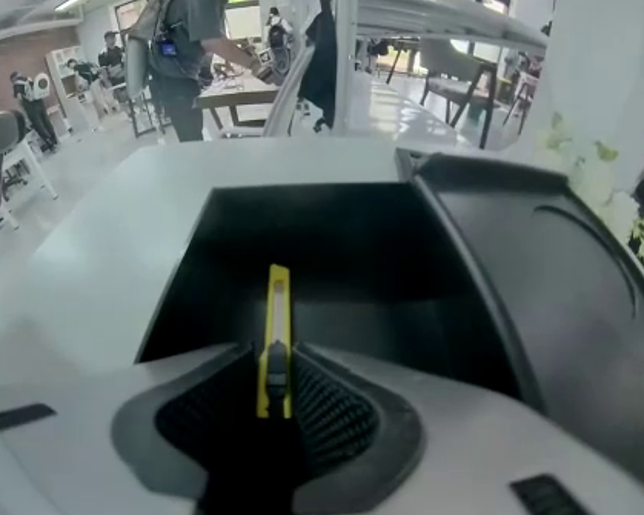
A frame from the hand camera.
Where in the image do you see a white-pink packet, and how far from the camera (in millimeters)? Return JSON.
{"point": null, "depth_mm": null}
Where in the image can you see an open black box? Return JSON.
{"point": [306, 239]}
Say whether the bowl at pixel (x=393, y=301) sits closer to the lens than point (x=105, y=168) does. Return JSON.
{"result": null}
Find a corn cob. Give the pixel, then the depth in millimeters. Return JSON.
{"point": null, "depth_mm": null}
